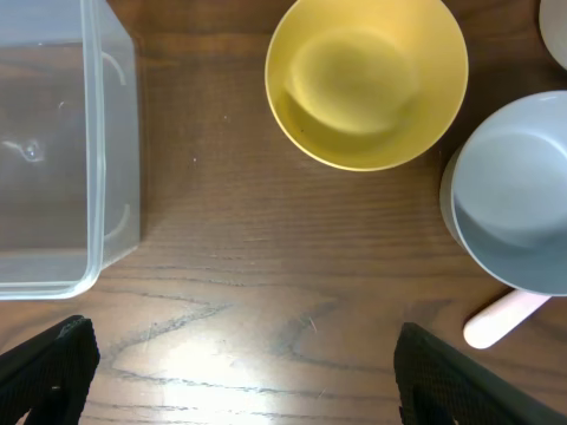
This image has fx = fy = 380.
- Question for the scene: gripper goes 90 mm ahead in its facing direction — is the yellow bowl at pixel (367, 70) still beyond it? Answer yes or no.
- Yes.
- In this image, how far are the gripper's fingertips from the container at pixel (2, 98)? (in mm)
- 296 mm.
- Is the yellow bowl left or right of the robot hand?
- Right.
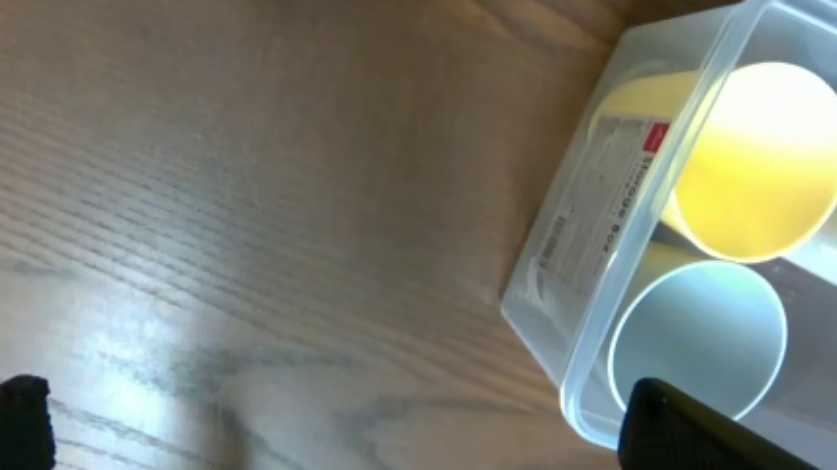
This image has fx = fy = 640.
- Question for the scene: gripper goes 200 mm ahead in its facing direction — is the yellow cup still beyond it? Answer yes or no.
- No.
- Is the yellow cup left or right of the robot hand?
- Right.
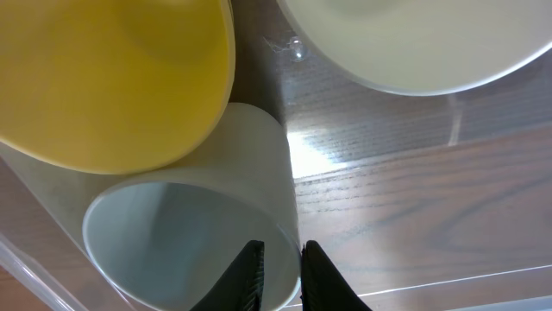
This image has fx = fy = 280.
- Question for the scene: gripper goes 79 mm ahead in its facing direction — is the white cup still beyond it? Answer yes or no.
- No.
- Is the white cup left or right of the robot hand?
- Left.
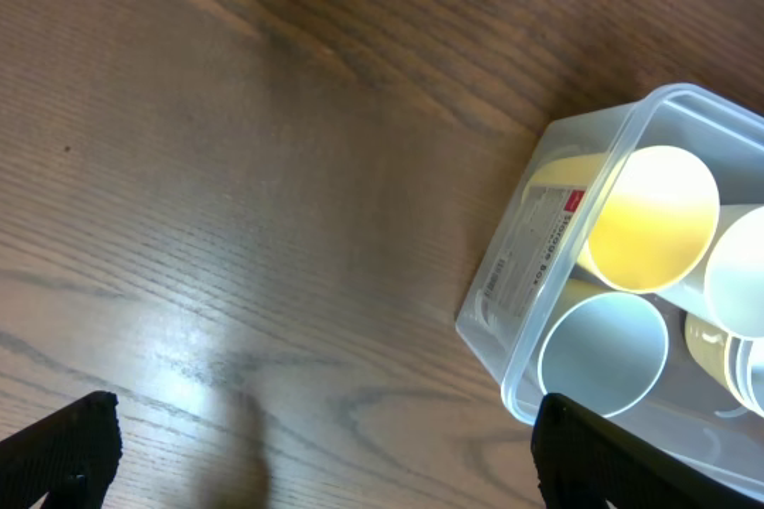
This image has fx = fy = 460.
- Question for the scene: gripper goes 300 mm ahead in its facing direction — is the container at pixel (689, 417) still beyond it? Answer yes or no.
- No.
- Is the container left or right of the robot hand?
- Right.
